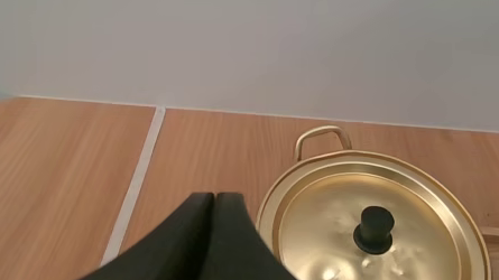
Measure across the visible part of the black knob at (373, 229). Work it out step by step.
Actual size ≈ 3.4 cm
Opposite edges: (371, 254), (376, 206)
Size in the image = √((376 - 371)² + (254 - 206)²) = 48 px
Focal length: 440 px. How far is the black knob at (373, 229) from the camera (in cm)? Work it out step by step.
Distance = focal length · actual size / size in the image = 440 · 3.4 / 48 = 31.2 cm
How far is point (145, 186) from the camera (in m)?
0.439
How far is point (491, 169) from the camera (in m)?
0.466
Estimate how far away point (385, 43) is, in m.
0.436
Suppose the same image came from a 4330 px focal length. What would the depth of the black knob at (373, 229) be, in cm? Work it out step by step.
Distance = focal length · actual size / size in the image = 4330 · 3.4 / 48 = 306.7 cm
